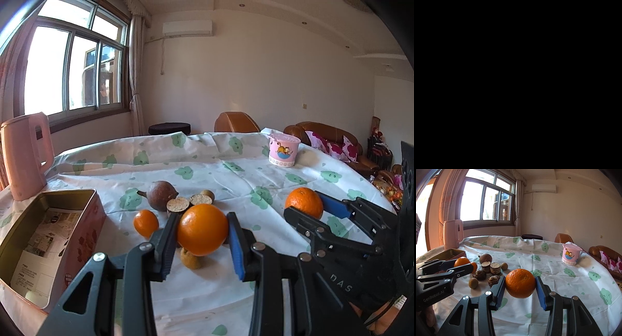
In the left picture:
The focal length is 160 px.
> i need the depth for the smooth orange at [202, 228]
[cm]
It's 10 cm away.
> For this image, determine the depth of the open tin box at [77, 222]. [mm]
That's 135 mm.
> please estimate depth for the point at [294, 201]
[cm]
14 cm or so.
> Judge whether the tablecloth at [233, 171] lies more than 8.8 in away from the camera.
Yes.
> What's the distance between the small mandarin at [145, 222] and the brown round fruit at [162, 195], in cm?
Approximately 5 cm.
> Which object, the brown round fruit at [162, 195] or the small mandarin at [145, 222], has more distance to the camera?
I think the brown round fruit.
